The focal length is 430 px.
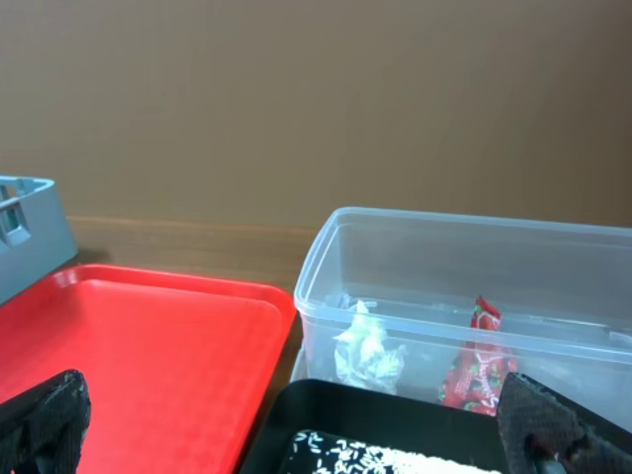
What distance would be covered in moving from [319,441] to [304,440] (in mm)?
10

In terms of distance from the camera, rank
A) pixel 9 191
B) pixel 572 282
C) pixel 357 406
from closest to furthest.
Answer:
pixel 357 406, pixel 572 282, pixel 9 191

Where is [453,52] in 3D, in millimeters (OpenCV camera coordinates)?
(165, -223, 520)

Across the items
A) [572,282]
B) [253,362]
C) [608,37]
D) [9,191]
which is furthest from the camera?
[9,191]

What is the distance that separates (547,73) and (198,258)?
0.484 metres

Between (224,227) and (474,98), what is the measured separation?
383mm

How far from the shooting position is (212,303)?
0.452 metres

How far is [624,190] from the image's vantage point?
0.565 meters

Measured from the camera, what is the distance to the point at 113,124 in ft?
2.010

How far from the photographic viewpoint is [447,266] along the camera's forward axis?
429 mm

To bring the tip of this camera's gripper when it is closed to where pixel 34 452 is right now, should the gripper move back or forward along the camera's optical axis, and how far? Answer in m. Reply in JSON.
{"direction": "back", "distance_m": 0.020}

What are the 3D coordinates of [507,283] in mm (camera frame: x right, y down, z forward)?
(185, 45, 423)

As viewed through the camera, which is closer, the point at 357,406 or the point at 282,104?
the point at 357,406

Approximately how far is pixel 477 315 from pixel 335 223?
0.156 m

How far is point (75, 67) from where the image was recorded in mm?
583

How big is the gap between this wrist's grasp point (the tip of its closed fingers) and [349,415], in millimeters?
227

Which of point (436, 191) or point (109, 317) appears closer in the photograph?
point (109, 317)

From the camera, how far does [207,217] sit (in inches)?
26.03

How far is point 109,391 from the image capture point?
0.340 metres

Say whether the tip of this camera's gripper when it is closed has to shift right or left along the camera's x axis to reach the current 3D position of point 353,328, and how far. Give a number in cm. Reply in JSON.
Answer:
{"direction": "right", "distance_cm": 2.9}

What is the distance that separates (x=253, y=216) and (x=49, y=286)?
0.950 feet

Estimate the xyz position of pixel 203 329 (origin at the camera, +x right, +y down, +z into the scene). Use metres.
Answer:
(-0.111, 0.091, 0.413)

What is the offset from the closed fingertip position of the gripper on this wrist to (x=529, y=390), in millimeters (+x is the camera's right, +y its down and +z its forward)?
(47, -4, -9)

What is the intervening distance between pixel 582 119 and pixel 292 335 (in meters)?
0.440

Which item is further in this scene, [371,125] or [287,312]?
[371,125]

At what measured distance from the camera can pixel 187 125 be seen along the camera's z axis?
600 mm

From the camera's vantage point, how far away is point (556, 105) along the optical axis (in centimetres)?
53.2
